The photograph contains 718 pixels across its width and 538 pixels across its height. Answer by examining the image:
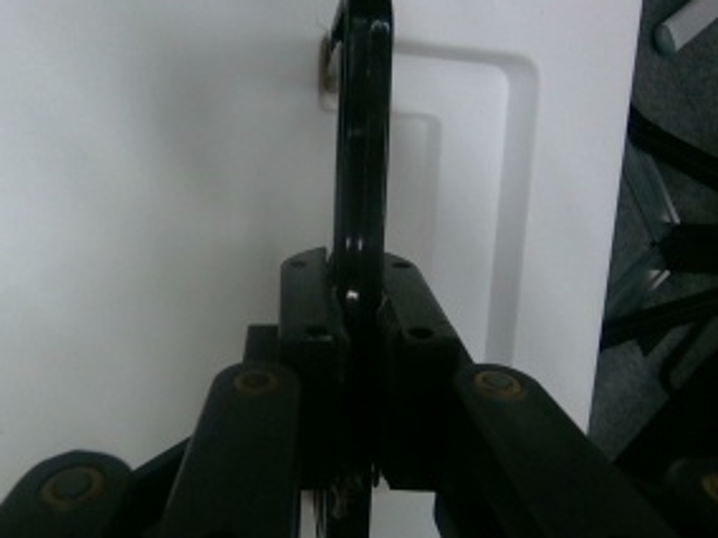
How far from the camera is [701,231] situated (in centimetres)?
130.1

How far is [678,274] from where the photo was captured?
1394mm

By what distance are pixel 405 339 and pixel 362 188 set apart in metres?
0.02

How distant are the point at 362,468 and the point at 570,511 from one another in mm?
38

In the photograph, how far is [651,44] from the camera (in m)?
1.30

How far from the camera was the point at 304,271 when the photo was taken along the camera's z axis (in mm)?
102

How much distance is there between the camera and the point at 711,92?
140.8 centimetres

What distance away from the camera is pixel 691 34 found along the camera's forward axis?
1.30 m

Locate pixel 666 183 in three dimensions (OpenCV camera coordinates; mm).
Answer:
(679, -193, 1321)

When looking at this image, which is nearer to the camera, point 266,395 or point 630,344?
point 266,395

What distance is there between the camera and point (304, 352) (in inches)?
3.05

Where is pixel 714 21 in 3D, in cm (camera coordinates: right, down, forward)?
(81.4, -57.5, 138.2)

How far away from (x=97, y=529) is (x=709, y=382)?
136.4 centimetres

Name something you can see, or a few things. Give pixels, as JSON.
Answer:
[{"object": "white lid", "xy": [107, 223]}]

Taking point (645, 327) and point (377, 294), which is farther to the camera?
point (645, 327)

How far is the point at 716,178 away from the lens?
46.31 inches

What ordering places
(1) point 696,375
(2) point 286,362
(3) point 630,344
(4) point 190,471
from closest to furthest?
(4) point 190,471 → (2) point 286,362 → (1) point 696,375 → (3) point 630,344

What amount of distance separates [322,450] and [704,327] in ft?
5.17
